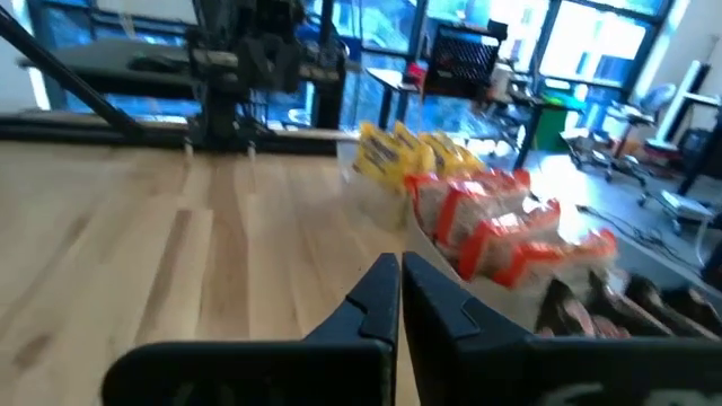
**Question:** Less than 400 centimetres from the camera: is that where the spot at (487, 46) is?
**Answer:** Yes.

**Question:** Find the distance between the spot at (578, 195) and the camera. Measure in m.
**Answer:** 3.364

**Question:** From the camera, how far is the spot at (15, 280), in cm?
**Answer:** 32.7

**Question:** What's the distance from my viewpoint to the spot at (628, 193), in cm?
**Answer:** 361.0

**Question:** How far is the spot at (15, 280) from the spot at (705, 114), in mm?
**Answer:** 5590

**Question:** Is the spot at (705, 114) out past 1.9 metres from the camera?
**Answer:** Yes.

